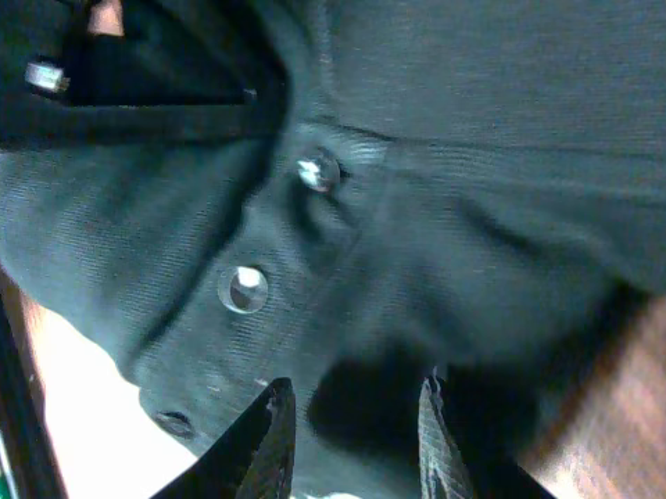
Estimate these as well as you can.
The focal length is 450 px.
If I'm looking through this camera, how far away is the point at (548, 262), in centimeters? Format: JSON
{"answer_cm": 11}
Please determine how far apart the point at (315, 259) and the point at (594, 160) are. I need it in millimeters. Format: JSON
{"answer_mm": 75}
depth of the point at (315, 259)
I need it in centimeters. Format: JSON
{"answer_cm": 13}
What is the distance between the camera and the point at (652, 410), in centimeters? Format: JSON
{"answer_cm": 10}
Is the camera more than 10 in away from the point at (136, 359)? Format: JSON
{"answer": false}
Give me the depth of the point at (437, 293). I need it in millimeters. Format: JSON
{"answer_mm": 116}
